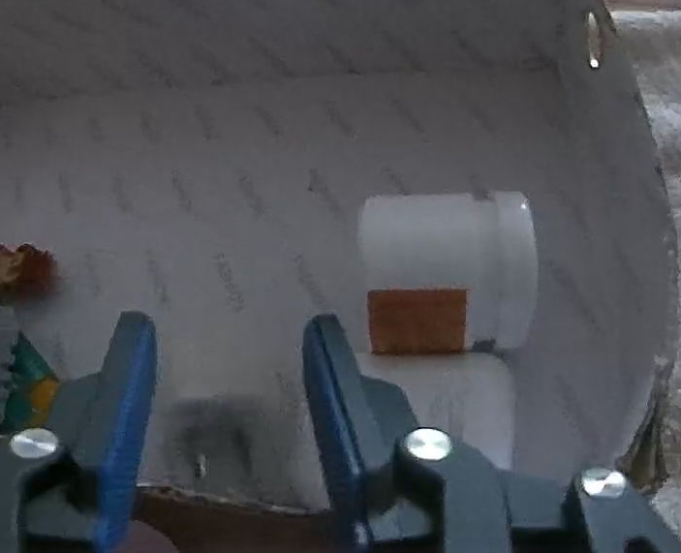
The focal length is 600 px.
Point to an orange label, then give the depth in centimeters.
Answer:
(417, 321), 14.0 centimeters

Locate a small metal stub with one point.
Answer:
(201,465)

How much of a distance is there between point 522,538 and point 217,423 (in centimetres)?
11.0

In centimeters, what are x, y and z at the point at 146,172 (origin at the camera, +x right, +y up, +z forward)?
(-7.5, 4.0, 21.9)

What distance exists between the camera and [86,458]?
75 millimetres

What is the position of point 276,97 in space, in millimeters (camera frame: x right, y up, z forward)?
(-25, 71, 226)

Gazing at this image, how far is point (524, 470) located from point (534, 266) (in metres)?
0.053

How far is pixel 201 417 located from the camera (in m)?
0.168

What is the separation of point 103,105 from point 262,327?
140mm

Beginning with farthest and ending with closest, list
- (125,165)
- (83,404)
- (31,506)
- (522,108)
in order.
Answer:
1. (125,165)
2. (522,108)
3. (83,404)
4. (31,506)

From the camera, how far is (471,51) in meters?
0.208

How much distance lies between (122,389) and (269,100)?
0.529 feet

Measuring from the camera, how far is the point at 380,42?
0.687 ft

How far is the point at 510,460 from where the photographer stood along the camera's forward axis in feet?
0.443

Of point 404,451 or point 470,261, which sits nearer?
point 404,451

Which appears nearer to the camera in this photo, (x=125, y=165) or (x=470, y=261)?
(x=470, y=261)

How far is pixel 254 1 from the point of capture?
197 mm

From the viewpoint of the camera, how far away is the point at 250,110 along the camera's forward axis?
0.225m

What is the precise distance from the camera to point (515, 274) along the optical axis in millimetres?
134
